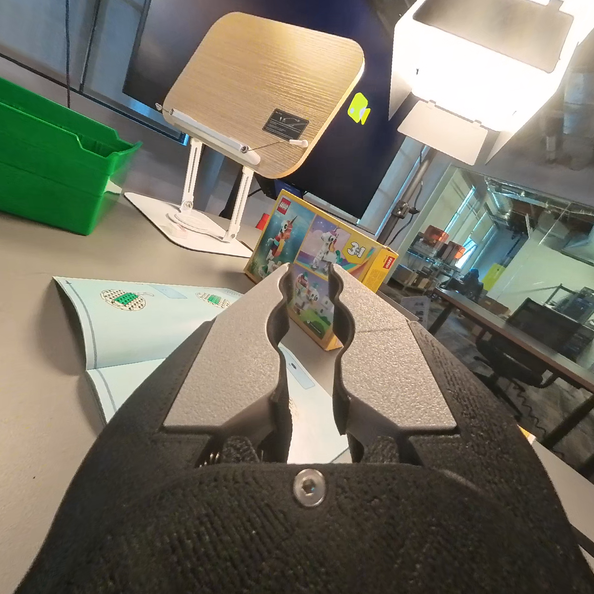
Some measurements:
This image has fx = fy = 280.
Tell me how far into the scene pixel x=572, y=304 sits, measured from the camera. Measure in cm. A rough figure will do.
454

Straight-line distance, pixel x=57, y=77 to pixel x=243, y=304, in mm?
2851

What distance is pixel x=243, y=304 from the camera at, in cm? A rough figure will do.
11

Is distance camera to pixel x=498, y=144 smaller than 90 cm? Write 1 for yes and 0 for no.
1

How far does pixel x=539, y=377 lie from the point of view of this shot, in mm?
2142

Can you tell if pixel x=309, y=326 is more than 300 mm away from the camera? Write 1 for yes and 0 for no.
1

